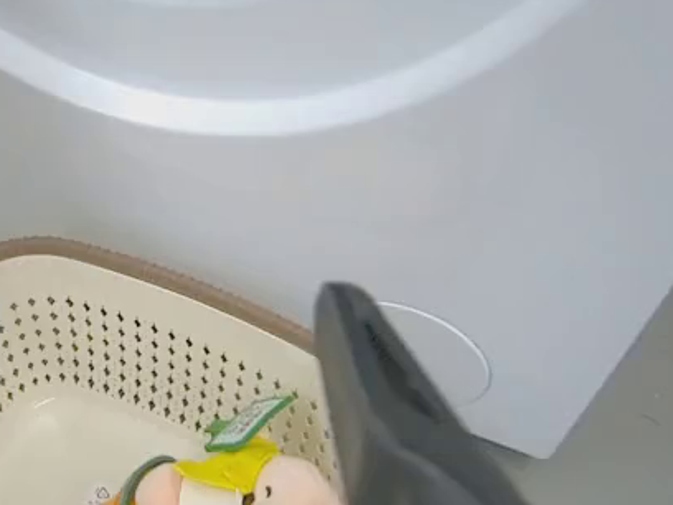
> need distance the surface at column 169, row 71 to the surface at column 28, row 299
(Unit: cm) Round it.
19 cm
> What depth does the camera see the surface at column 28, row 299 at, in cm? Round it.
53 cm
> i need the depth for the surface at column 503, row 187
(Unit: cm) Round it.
43 cm
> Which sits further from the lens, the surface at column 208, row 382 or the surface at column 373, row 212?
the surface at column 208, row 382
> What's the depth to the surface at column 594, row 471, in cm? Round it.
63 cm
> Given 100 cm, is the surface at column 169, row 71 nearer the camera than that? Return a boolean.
true
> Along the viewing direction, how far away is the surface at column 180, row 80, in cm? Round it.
46 cm
